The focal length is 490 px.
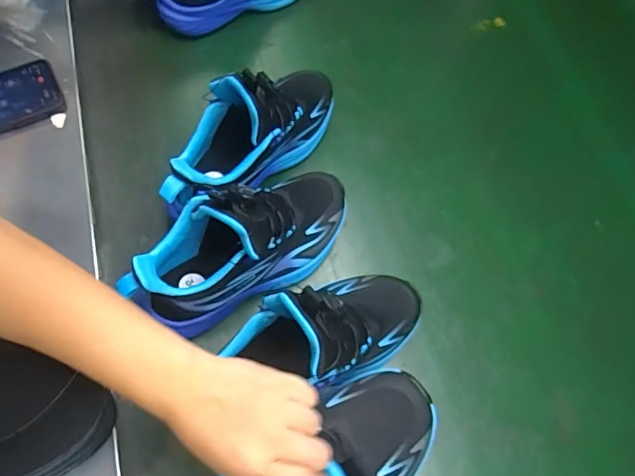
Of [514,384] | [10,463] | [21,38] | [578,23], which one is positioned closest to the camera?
[10,463]

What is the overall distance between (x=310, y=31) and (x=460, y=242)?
0.339 meters

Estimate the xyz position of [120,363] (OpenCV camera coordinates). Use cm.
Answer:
(-11.6, 7.4, 26.9)

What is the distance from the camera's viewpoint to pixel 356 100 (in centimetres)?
62.9

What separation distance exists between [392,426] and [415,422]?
0.057 ft

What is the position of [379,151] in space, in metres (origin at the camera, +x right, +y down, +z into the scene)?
(0.065, -0.098, 0.603)

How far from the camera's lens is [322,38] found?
67.9 centimetres

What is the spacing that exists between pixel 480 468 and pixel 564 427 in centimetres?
9.3

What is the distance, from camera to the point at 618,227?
646 mm

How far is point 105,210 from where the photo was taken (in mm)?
528

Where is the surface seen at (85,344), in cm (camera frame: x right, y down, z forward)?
(-13.5, 6.2, 26.2)

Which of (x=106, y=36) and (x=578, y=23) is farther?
(x=578, y=23)

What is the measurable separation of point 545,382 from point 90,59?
634 millimetres

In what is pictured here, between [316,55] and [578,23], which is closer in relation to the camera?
[316,55]

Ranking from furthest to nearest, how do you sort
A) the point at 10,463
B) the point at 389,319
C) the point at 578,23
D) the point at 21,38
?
the point at 578,23 > the point at 21,38 > the point at 389,319 > the point at 10,463

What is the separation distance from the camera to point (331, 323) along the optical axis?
0.369m

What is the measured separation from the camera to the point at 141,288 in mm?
378

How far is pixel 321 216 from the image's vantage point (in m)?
0.500

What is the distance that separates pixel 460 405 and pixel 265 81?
351 mm

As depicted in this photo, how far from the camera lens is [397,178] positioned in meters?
0.594

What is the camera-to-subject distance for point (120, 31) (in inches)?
24.47

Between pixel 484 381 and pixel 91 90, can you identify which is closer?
pixel 484 381

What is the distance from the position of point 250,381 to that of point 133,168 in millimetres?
354
